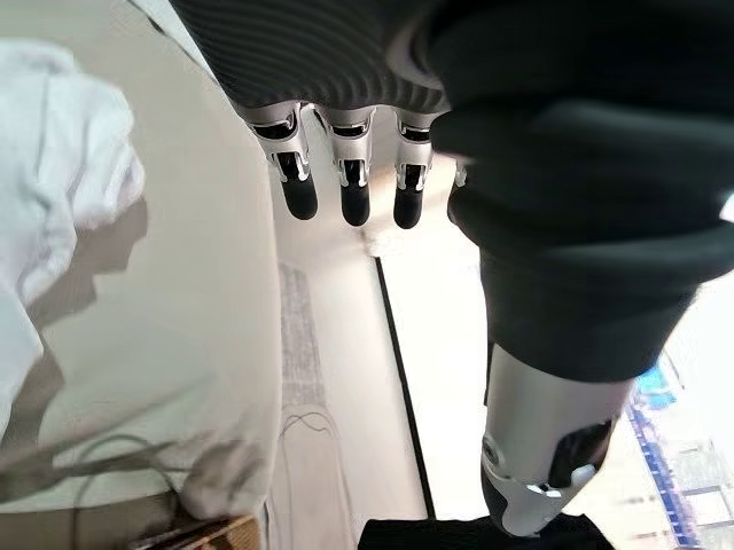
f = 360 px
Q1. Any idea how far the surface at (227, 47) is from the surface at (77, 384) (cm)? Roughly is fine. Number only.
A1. 35

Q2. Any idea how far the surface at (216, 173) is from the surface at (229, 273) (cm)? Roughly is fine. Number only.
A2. 13

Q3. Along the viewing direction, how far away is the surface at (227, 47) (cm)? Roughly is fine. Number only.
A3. 8

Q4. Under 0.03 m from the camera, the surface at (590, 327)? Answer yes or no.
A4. No

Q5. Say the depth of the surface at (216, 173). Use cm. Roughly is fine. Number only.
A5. 48

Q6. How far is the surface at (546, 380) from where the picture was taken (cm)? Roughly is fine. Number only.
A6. 7

